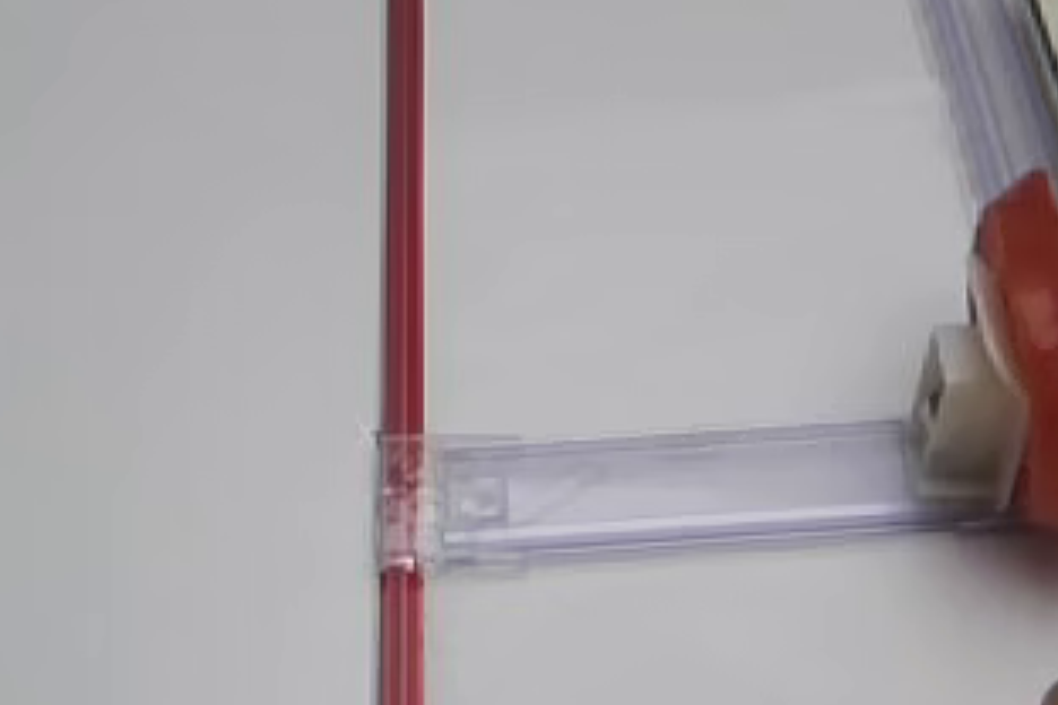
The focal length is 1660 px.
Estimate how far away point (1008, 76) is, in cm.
49.2
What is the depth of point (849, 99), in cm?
48.9
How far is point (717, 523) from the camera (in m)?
0.406
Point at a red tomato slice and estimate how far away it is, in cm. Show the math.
Position in the image: (1022, 303)
Opposite edges: (1008, 191), (1056, 530)
Span in pixels = √((1056 - 1008)² + (530 - 191)²) = 342 px
Actual span ≈ 7.8 cm
Depth = focal length × actual span / span in pixels = 1660 × 7.8 / 342 = 37.9 cm
